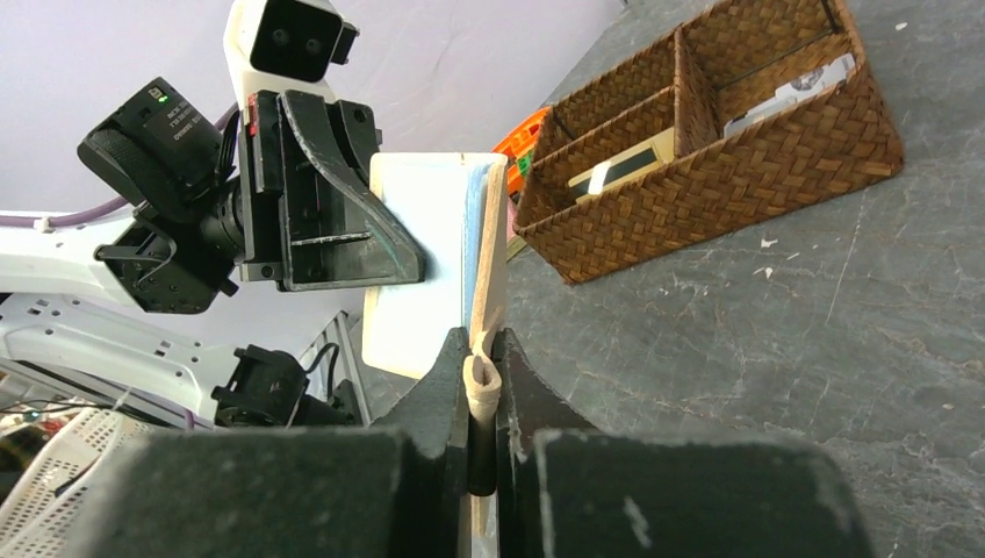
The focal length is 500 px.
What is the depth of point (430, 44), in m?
0.756
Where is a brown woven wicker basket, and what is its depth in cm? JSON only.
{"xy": [822, 150], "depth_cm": 30.1}
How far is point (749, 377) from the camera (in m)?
0.294
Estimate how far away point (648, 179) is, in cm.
34.7
